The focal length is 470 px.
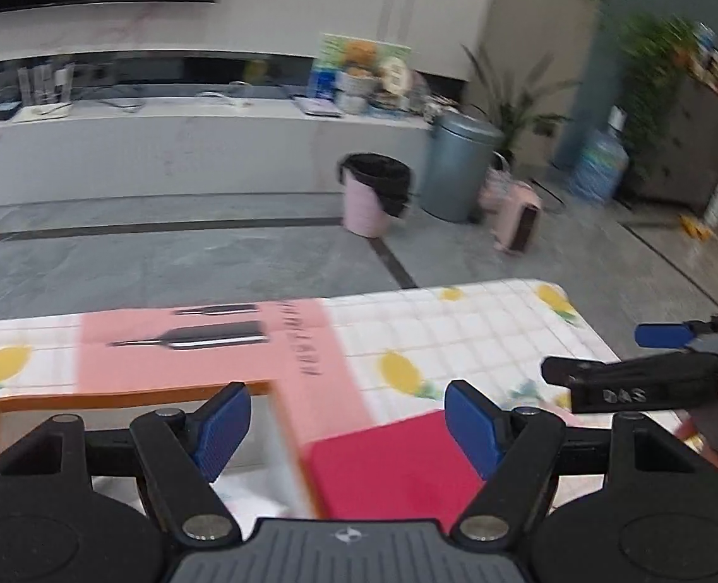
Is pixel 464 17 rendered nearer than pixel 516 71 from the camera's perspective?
Yes

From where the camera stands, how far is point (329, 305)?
57.1 cm

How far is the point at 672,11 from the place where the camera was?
2.011 metres

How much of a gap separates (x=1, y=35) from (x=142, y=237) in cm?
98.1

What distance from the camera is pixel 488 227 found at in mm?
1832

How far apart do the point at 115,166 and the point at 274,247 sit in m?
0.632

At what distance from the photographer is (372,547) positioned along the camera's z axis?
58mm

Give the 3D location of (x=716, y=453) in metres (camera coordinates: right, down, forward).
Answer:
(0.198, 0.091, 0.193)

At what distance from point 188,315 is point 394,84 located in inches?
61.22

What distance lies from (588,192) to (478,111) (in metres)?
0.891

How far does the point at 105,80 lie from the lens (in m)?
1.403

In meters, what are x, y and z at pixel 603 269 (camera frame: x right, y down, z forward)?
(1.019, -0.084, 1.775)

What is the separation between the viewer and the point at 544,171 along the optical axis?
2.494m

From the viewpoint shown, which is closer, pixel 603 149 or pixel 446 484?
pixel 446 484

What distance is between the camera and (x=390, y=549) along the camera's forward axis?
5.8cm

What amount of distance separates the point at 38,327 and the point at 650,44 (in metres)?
2.884

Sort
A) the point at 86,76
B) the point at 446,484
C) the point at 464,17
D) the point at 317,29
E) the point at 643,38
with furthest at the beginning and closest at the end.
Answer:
the point at 643,38 > the point at 464,17 > the point at 317,29 > the point at 86,76 > the point at 446,484

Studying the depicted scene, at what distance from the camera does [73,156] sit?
51.65 inches

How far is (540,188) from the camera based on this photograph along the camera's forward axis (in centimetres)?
240.2

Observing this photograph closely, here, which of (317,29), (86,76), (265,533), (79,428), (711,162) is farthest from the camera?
(711,162)

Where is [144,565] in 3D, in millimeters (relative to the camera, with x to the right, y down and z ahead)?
(-28, 36, 49)

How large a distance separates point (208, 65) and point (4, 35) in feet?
2.692

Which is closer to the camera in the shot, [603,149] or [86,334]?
[86,334]
